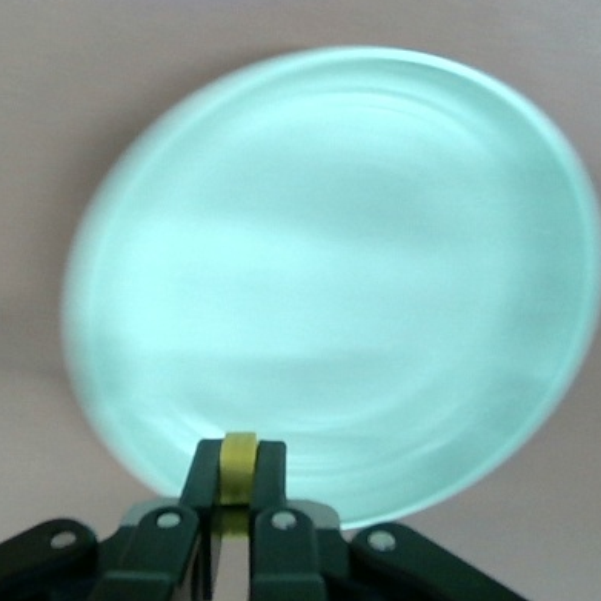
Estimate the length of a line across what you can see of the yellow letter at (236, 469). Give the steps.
Real size: about 2.4 cm
Opposite edges: (229, 535), (240, 432)
Size in the image = sqrt((240 - 229)^2 + (535 - 432)^2) = 104 px
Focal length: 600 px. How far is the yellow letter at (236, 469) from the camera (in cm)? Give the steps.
Distance from the camera = focal length * real size / size in the image = 600 * 2.4 / 104 = 13.8 cm
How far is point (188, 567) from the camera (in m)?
0.107
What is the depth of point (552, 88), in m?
0.226
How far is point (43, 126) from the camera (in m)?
0.204
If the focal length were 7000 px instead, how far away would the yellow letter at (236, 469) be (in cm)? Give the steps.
Distance from the camera = focal length * real size / size in the image = 7000 * 2.4 / 104 = 161.5 cm
